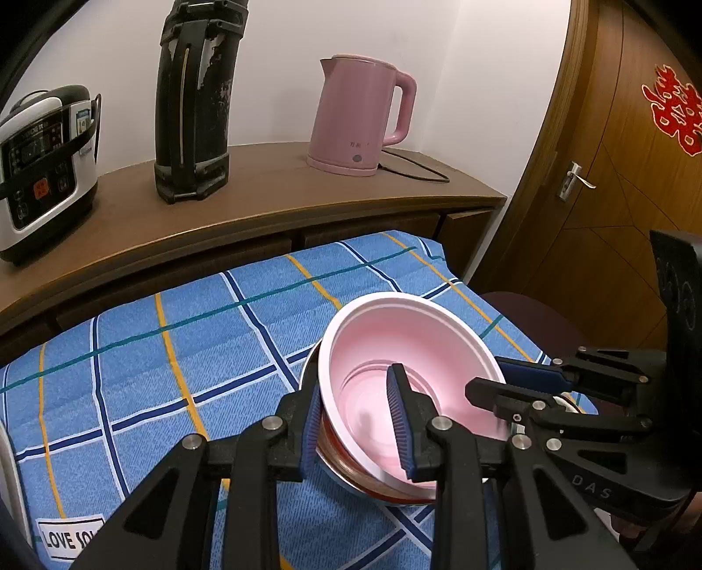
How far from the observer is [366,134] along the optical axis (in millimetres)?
409

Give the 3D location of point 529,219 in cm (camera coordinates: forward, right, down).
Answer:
(73.2, 59.2, -27.0)

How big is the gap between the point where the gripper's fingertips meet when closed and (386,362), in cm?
5.1

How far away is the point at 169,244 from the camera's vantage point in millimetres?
223

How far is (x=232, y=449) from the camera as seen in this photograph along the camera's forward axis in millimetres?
68

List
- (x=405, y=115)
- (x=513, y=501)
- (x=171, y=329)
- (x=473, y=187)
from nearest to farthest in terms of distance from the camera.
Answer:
(x=513, y=501) < (x=171, y=329) < (x=405, y=115) < (x=473, y=187)

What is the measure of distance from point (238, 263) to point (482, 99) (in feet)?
2.893

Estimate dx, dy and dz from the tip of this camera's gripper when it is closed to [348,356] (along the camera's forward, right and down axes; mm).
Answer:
(21, -2, -2)

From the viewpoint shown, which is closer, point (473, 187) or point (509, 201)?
point (473, 187)

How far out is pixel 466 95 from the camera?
650 mm

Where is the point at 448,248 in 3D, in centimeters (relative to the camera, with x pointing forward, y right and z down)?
(63.2, 23.8, -12.7)

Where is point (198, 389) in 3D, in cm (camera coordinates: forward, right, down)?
(16.6, -11.4, 6.6)

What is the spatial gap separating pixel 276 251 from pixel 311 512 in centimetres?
28.6

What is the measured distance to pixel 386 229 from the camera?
43.9cm

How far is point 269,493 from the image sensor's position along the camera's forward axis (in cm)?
5.2

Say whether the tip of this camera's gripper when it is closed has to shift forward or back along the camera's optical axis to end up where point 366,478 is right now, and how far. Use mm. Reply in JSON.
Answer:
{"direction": "back", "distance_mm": 41}

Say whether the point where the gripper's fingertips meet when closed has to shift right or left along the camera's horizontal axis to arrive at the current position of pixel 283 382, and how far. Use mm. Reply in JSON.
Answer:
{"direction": "left", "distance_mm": 53}

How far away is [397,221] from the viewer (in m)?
0.448

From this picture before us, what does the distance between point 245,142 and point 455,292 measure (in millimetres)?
577

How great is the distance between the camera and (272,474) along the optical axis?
6.2 cm

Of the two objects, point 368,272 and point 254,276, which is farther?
point 368,272

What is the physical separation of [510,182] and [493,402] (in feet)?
2.640

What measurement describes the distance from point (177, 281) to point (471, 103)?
37.45 inches

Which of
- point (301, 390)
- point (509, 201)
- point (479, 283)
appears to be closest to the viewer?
point (301, 390)

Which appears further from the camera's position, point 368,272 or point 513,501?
point 368,272

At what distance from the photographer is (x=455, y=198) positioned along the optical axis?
20.43 inches

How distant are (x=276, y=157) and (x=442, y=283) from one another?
0.406 m
